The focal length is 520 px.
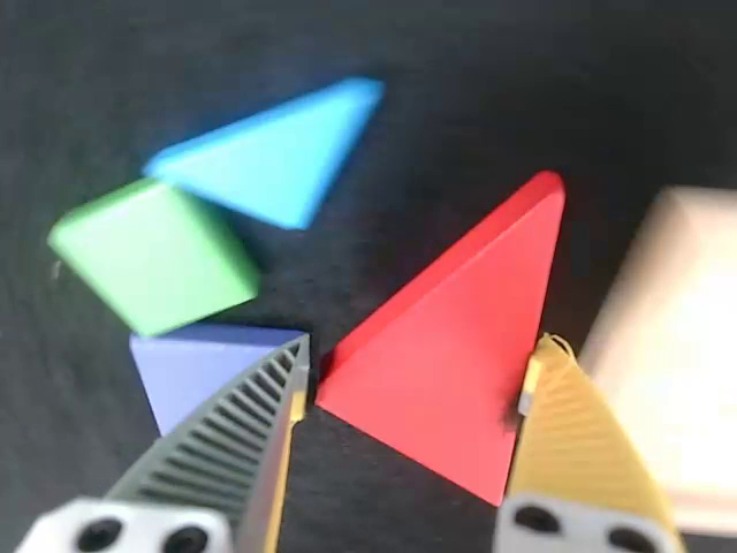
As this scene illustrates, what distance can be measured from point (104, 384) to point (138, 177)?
0.246ft

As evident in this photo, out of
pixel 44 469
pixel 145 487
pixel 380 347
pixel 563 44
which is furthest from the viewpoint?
pixel 44 469

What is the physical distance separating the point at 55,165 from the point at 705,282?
0.15 m

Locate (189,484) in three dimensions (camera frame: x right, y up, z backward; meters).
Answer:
(-0.026, -0.034, -0.083)

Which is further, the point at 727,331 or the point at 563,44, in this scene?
the point at 727,331

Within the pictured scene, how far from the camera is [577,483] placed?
0.08 m

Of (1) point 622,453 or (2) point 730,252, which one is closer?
(1) point 622,453

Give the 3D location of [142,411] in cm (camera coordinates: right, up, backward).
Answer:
(-7.0, -4.7, -17.2)

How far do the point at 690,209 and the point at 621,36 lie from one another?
0.04 meters

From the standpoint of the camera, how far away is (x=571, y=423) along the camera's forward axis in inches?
3.94

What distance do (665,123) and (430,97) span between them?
51mm

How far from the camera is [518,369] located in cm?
12.7

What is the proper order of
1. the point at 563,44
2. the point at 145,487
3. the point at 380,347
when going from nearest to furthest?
1. the point at 145,487
2. the point at 563,44
3. the point at 380,347

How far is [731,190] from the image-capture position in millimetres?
122

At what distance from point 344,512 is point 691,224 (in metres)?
0.16

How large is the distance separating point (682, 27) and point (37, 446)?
0.23 metres

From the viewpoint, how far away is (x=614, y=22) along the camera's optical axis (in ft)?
0.34

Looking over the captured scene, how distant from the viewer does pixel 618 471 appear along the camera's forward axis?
8.6 cm

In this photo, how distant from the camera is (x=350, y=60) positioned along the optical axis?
0.11 m

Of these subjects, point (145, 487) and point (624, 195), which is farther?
point (624, 195)

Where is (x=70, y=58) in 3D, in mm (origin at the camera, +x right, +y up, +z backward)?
(-58, 43, -106)

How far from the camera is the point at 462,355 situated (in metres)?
0.13

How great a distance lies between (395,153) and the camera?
0.12m
